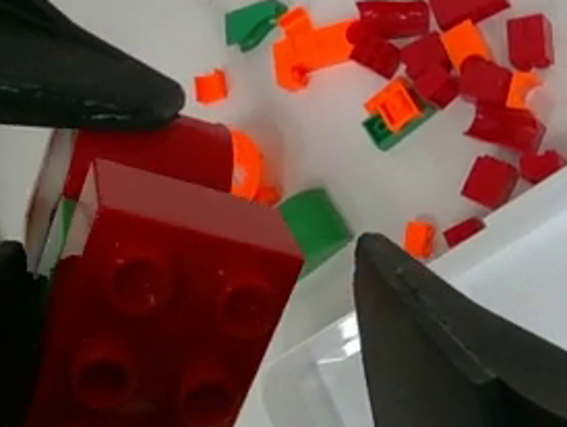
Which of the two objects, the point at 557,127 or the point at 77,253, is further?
the point at 557,127

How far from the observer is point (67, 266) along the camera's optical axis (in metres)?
0.112

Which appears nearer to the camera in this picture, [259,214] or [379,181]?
[259,214]

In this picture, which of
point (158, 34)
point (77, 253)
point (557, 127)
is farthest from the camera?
point (158, 34)

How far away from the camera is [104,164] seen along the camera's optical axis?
119 mm

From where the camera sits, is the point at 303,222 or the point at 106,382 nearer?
the point at 106,382

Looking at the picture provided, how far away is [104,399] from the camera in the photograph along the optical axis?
11.2 cm

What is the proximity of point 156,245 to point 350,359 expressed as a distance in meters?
0.302

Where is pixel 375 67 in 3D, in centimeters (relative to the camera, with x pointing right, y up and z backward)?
(4.4, 7.1, -39.5)

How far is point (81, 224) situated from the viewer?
0.371 feet

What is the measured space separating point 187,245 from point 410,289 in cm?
3.1

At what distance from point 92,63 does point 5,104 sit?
2.1 centimetres

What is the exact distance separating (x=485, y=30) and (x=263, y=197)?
0.137 m

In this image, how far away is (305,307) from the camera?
0.417 metres

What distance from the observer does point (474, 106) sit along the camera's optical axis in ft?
1.249

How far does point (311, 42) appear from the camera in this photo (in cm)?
41.4

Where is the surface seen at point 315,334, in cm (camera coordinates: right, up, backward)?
(1.5, -5.7, -40.0)

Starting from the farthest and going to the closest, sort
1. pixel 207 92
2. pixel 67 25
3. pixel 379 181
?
pixel 207 92
pixel 379 181
pixel 67 25

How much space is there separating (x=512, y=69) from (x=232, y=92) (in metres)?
0.155

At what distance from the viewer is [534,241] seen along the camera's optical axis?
359mm

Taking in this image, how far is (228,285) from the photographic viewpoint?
11.0cm

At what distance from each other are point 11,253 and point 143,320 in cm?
3.8

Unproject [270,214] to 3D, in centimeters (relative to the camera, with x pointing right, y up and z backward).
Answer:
(-0.2, 0.0, -12.1)
